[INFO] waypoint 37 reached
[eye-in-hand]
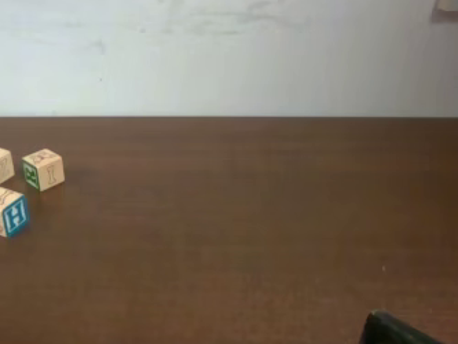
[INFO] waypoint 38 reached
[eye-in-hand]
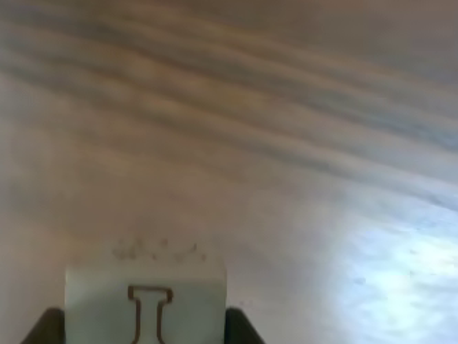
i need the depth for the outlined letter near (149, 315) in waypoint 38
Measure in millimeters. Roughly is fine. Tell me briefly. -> Looks like 77 mm.
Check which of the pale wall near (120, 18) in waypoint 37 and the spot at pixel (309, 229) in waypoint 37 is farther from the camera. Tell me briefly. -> The pale wall near (120, 18) in waypoint 37, it's more distant.
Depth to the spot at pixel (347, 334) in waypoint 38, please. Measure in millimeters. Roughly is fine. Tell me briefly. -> I'd estimate 200 mm.
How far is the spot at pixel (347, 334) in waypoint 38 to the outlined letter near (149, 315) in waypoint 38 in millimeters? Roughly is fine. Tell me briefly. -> About 145 mm, straight-line.
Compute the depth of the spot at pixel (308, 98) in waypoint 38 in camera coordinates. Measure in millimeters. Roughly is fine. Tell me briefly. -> That's 156 mm.
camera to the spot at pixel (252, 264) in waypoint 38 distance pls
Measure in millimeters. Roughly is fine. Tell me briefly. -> Roughly 186 mm.
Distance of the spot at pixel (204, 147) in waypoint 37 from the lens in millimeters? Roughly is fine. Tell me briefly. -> It's about 551 mm away.
